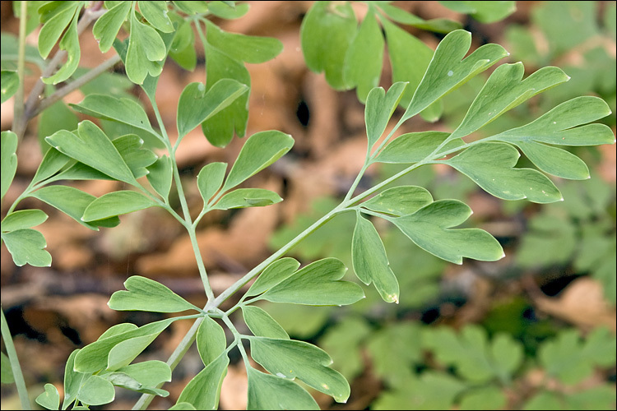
Question: Please tell me how long the green leaflet at x=503, y=173 is.
Answer: 0.022 metres

Question: Any idea how wide the green leaflet at x=503, y=173 is?
Answer: 0.009 metres

